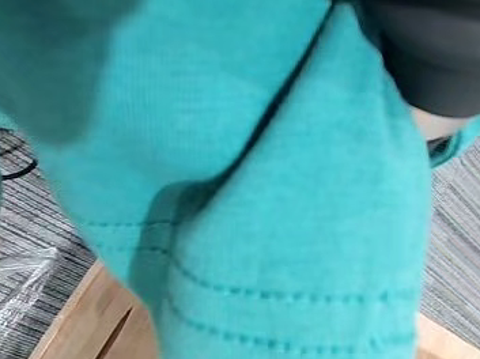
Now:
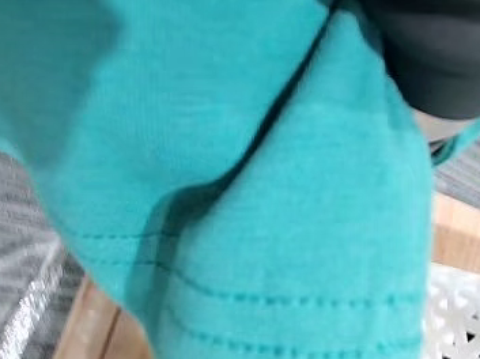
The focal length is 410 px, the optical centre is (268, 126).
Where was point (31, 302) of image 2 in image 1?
[4, 318]
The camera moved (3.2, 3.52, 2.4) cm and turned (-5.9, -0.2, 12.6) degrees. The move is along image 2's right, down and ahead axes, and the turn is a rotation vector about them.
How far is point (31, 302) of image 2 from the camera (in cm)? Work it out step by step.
Same point in image 1: (4, 318)
Lens distortion: small
Corrected for the turn = (4, 318) rotated by (5.9, 0.2, -12.6) degrees = (60, 318)
Parallax in x = 60 − 31 = 29 px
Pixels from centre = 60 − 268 = -208 px
Depth = (focal length × move right − pixels from centre × move ahead) ÷ parallax = (410 × 3.2 − (-208) × 2.4) ÷ 29 = (1312 − (-499.2)) ÷ 29 = 1811.2 ÷ 29 = 62.5 cm
